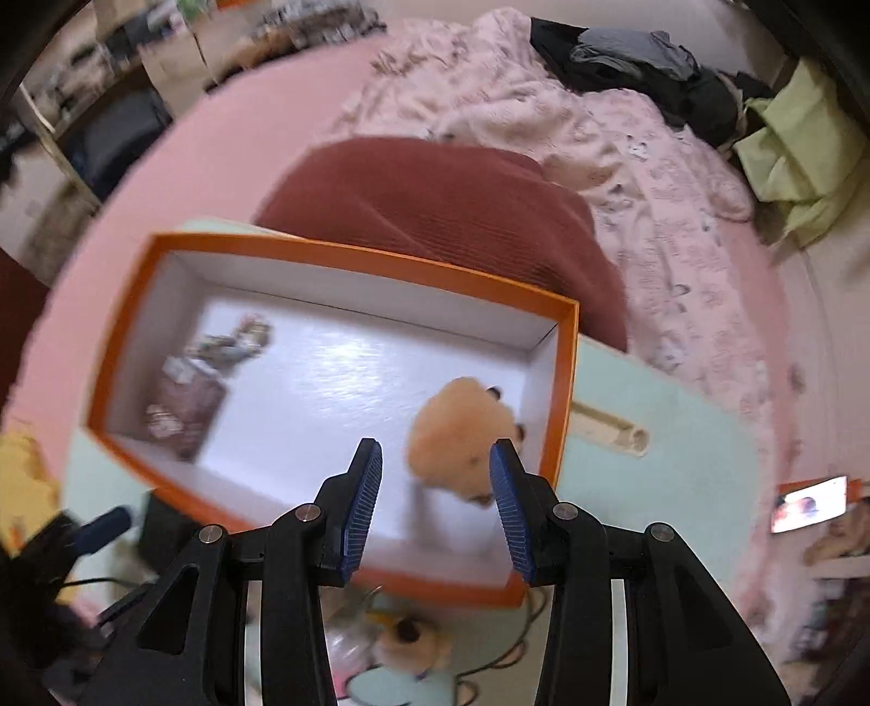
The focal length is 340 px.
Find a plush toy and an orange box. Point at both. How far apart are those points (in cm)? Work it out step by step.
Plush toy: at (463, 435), depth: about 14.9 cm
Orange box: at (337, 256), depth: about 14.5 cm
Difference in the image plane: about 10.0 cm
Depth difference = 14.9 - 14.5 = 0.4 cm
Straight-line distance = sqrt(difference in the image plane^2 + depth difference^2) = sqrt(10.0^2 + 0.4^2) = 10.0 cm
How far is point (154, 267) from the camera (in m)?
0.150
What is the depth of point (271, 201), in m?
0.241
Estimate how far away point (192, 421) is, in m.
0.169
